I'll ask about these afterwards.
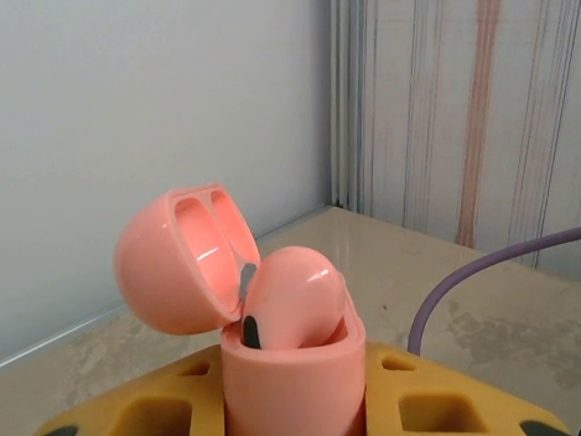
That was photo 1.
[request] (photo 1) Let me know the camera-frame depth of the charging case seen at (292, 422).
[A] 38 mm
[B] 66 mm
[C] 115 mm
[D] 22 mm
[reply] [B] 66 mm
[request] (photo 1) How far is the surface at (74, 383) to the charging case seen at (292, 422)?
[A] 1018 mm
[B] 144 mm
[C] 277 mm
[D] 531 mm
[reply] [D] 531 mm
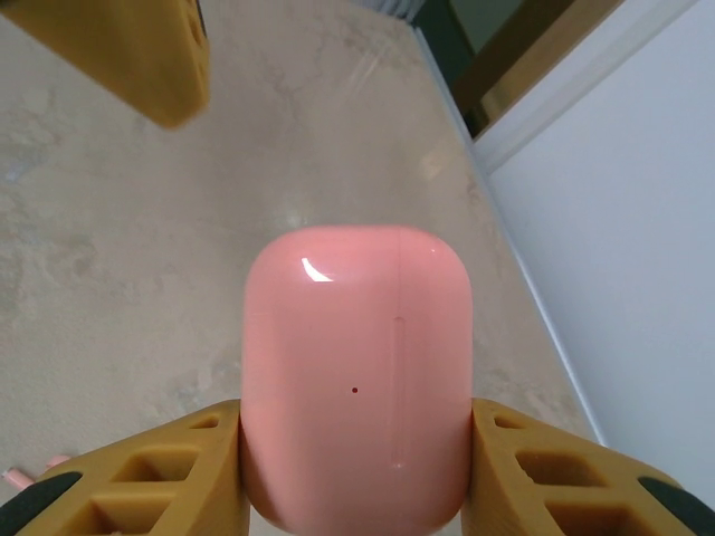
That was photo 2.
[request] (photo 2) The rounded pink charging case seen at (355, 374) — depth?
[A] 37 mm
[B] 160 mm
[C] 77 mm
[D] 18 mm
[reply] [C] 77 mm
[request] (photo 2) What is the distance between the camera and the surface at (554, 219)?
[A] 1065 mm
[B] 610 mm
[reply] [B] 610 mm
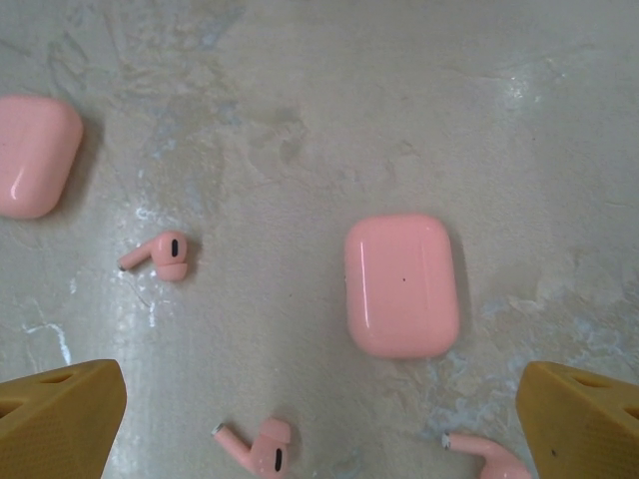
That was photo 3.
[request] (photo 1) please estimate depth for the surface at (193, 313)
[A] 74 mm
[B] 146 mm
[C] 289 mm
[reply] [A] 74 mm
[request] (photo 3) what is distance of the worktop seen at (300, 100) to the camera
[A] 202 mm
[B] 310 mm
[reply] [A] 202 mm
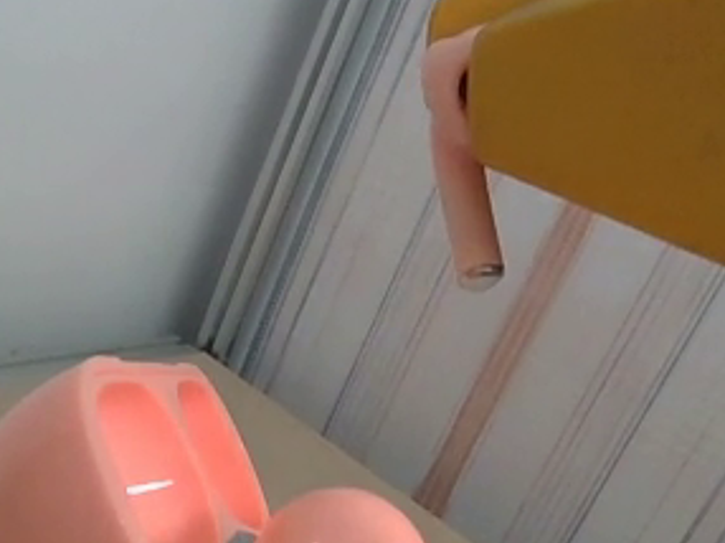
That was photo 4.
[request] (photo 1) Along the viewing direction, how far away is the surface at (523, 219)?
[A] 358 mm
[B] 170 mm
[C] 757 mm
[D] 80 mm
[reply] [C] 757 mm
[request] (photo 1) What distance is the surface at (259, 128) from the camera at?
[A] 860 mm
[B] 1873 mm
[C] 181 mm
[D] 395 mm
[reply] [A] 860 mm
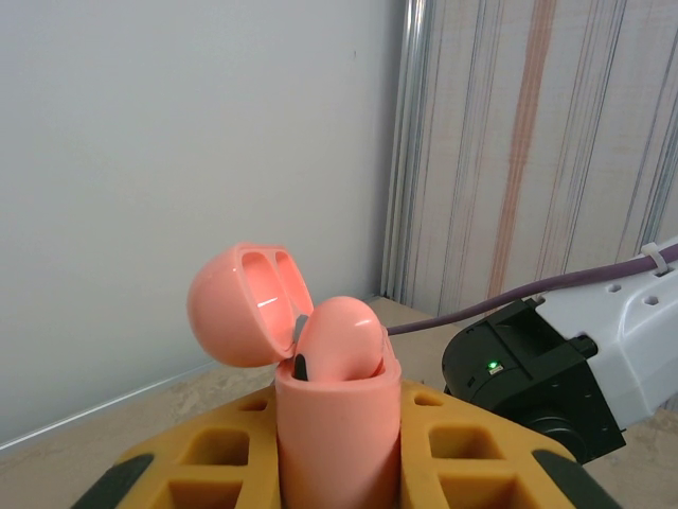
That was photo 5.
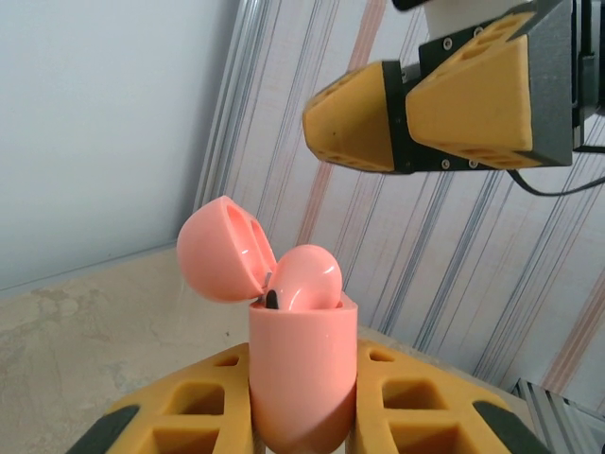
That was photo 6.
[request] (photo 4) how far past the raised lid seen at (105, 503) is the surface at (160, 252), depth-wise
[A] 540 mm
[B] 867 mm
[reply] [B] 867 mm
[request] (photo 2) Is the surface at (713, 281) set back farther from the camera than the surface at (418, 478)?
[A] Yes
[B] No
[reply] [A] Yes
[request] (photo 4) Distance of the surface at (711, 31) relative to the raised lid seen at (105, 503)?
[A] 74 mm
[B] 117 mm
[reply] [A] 74 mm
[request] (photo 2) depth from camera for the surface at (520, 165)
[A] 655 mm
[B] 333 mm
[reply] [A] 655 mm
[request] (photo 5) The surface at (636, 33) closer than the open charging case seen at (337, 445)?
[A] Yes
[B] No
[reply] [B] No
